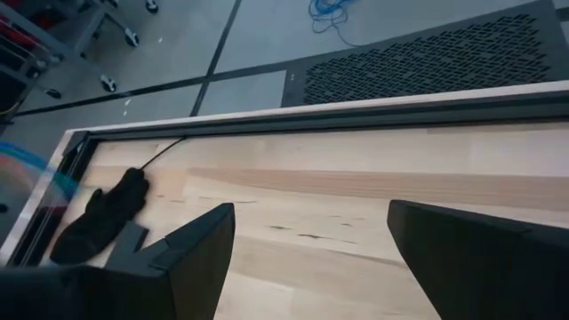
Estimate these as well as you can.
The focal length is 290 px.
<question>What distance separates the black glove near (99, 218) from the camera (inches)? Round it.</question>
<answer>approximately 19 in</answer>
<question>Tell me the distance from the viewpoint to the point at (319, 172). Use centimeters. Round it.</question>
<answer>approximately 34 cm</answer>
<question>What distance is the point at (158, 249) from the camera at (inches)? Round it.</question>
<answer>approximately 3 in</answer>
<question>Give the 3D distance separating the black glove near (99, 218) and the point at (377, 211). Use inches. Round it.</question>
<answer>approximately 18 in</answer>
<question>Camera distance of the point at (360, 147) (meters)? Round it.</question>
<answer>approximately 0.33 m</answer>
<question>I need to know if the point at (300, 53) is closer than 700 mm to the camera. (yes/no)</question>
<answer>no</answer>
